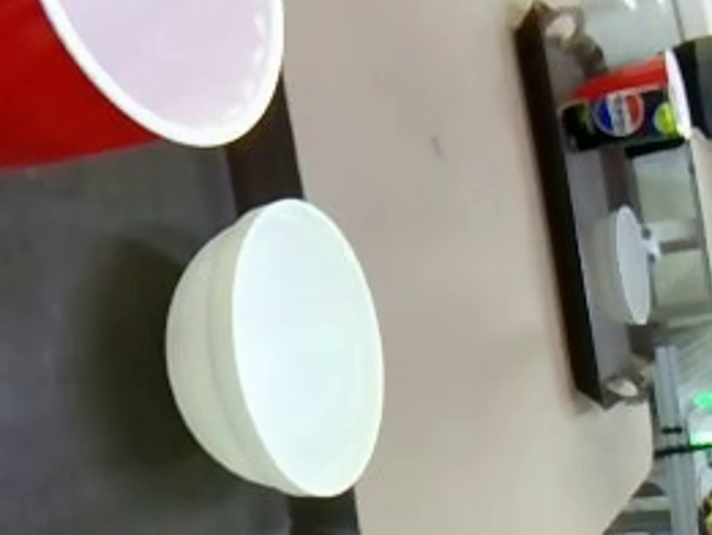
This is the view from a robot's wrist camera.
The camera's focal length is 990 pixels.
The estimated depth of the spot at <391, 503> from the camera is 0.53 meters.
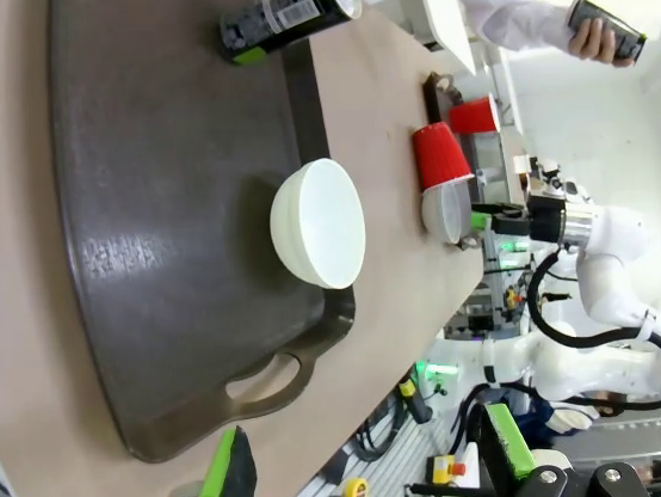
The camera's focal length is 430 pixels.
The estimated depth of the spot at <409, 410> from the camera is 0.94 meters.
